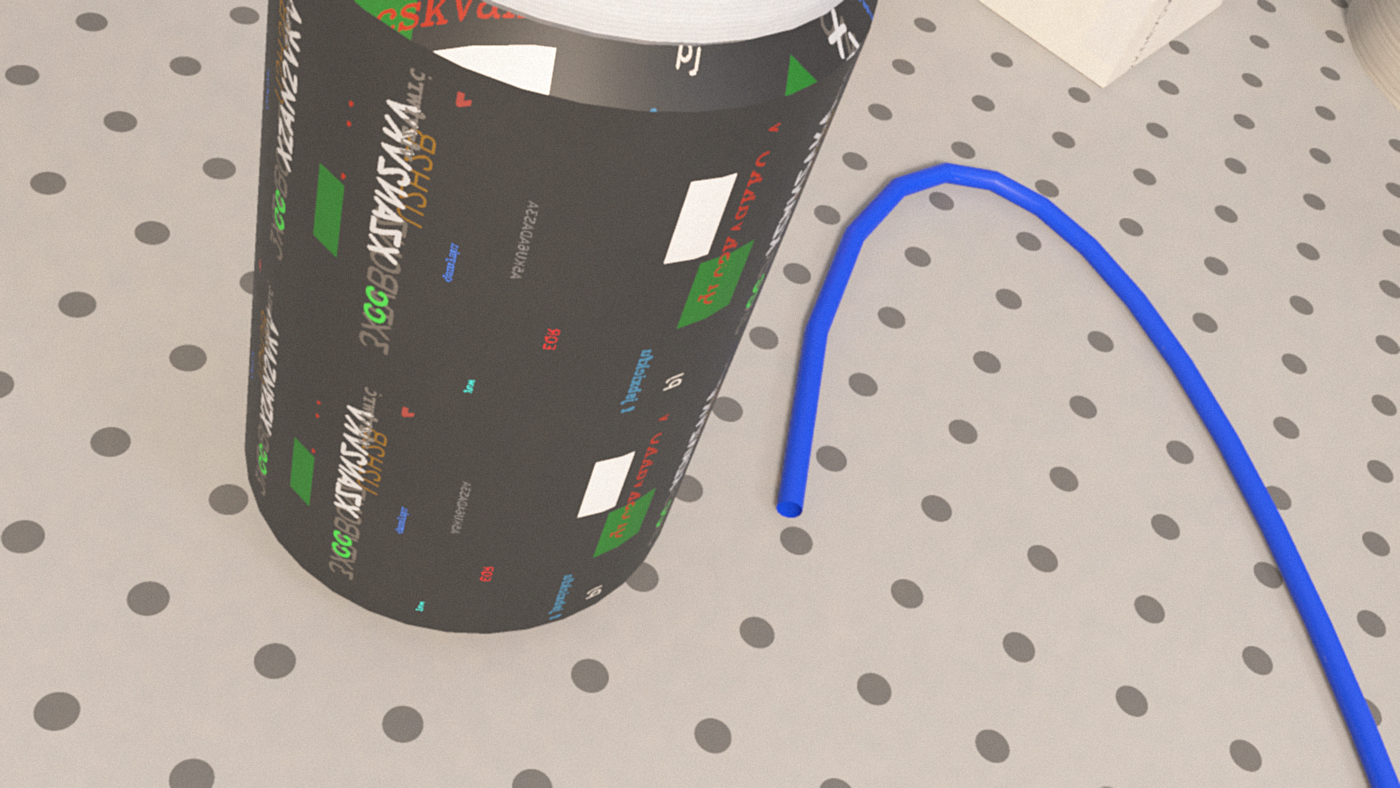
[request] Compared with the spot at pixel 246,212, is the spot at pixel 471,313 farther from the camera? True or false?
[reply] false
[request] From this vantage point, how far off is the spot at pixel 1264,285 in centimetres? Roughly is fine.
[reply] 36
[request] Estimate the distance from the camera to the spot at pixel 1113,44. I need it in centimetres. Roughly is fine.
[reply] 39
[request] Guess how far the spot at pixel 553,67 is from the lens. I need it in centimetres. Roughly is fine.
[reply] 16
